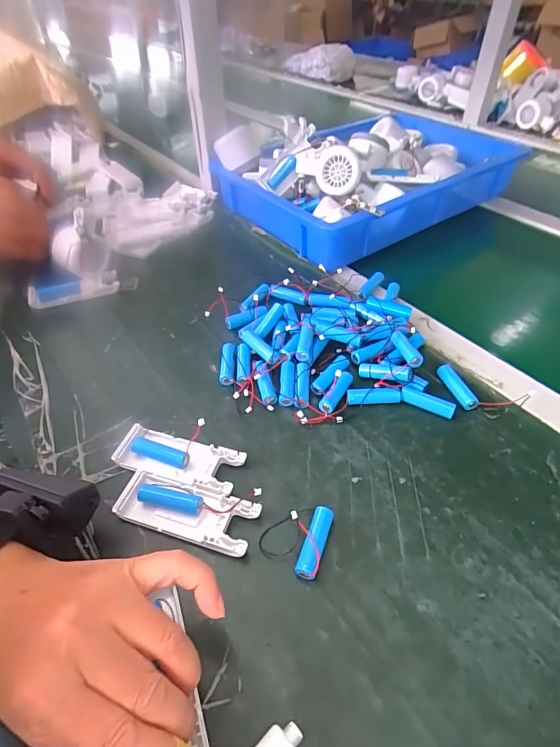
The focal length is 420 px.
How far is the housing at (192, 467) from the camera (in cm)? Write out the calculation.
Endpoints: (113, 452), (233, 484)
Real span ≈ 10.2 cm
Span in the image = √((233 - 113)² + (484 - 452)²) = 124 px
Distance from the camera = focal length × real span / span in the image = 420 × 10.2 / 124 = 34.5 cm
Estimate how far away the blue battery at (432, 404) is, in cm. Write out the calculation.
Endpoints: (401, 392), (454, 413)
Real span ≈ 5.4 cm
Span in the image = √((454 - 401)² + (413 - 392)²) = 57 px
Distance from the camera = focal length × real span / span in the image = 420 × 5.4 / 57 = 39.8 cm
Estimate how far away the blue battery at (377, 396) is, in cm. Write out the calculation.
Endpoints: (346, 397), (401, 395)
Real span ≈ 5.1 cm
Span in the image = √((401 - 346)² + (397 - 395)²) = 55 px
Distance from the camera = focal length × real span / span in the image = 420 × 5.1 / 55 = 38.9 cm
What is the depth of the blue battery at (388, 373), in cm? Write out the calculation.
Endpoints: (358, 369), (412, 376)
Real span ≈ 5.3 cm
Span in the image = √((412 - 358)² + (376 - 369)²) = 54 px
Distance from the camera = focal length × real span / span in the image = 420 × 5.3 / 54 = 41.2 cm
